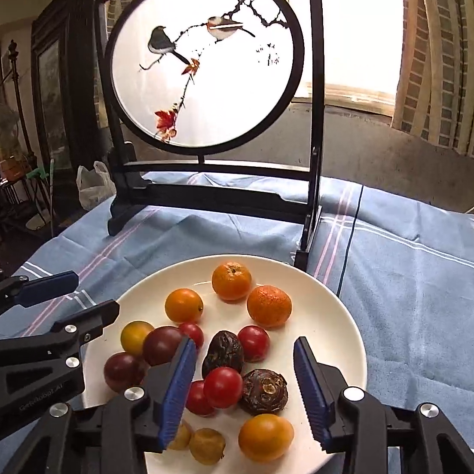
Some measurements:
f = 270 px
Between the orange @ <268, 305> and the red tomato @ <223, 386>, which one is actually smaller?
The red tomato.
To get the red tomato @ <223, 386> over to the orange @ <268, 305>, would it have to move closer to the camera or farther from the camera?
Farther.
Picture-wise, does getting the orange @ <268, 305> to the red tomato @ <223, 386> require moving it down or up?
Down.
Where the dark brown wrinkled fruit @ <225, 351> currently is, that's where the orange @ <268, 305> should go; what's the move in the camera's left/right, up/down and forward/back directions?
Left 0.038 meters; down 0.033 meters; back 0.042 meters.
